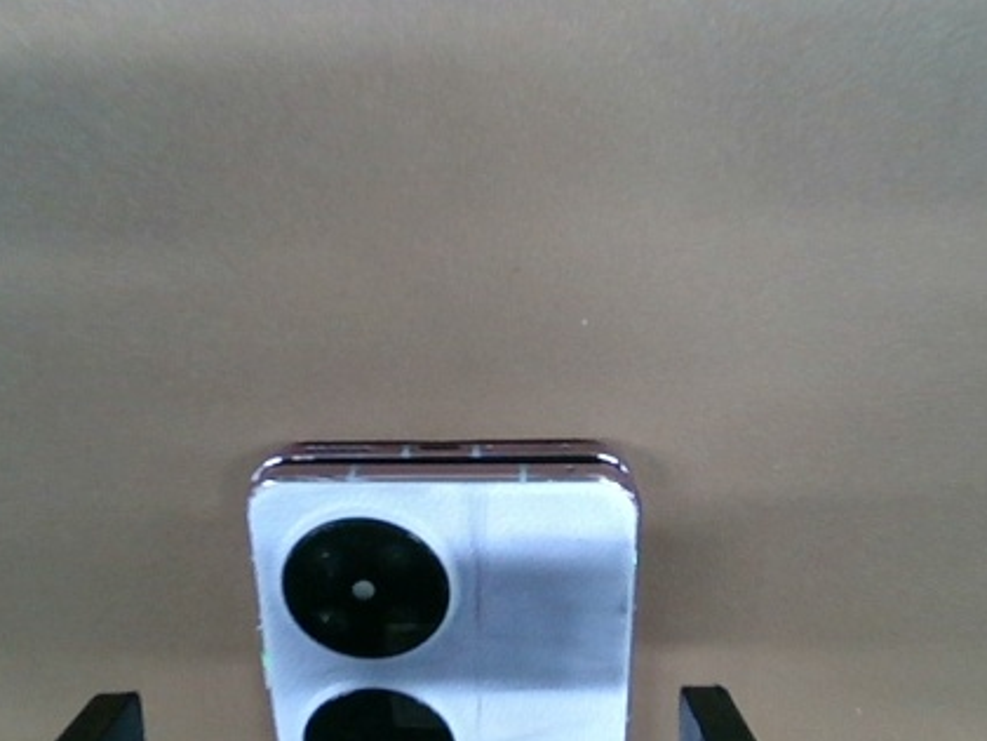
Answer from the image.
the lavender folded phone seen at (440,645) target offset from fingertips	Right 0.5 cm, up 0.5 cm, forward 1.3 cm
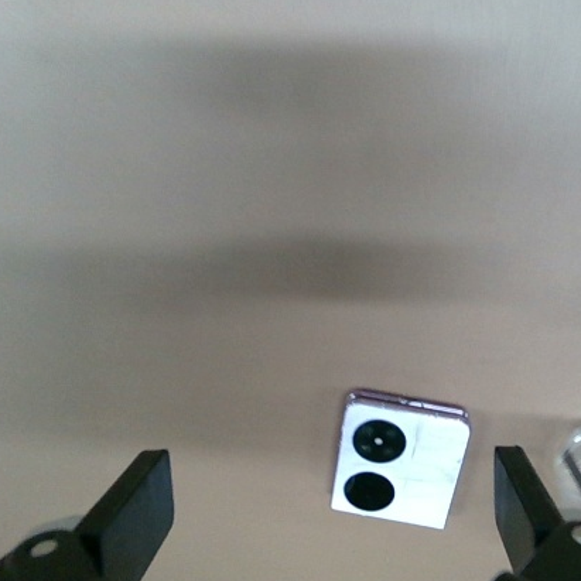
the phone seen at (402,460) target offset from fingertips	Right 3.2 cm, down 8.3 cm, forward 15.9 cm
